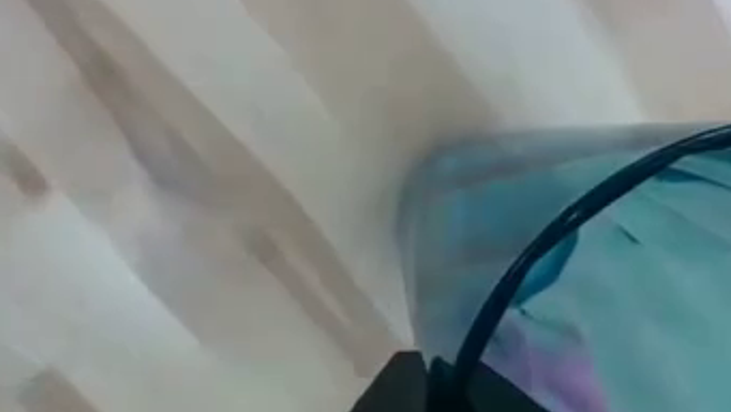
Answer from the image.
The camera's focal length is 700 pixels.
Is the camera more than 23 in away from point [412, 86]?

No.

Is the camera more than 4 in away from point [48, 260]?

Yes.

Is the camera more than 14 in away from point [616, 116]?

No.

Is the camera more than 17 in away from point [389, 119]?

No.

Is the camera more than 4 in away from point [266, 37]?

Yes.

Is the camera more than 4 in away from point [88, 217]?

Yes.

